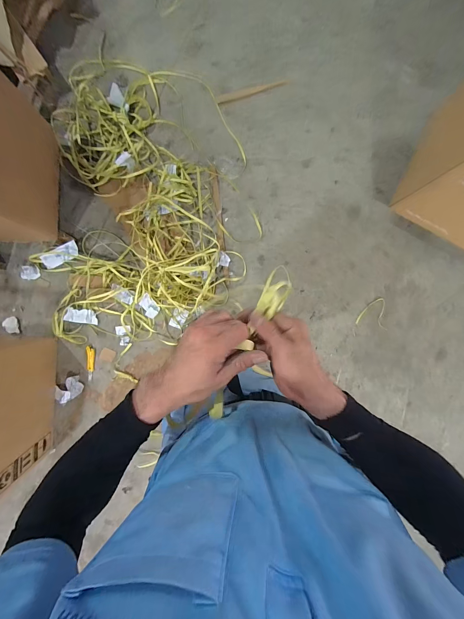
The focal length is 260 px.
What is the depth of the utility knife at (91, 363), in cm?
133.2
